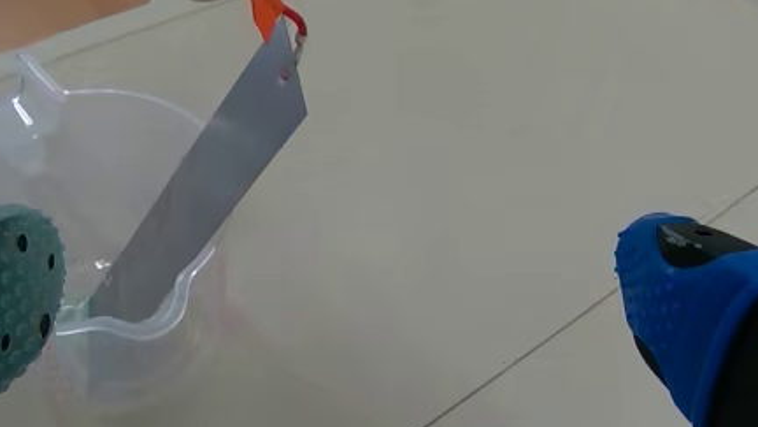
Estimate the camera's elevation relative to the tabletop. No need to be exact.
approximately 26 centimetres

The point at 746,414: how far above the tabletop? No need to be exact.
approximately 17 centimetres

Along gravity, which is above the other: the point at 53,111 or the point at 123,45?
the point at 53,111

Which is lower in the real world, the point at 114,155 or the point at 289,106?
the point at 114,155

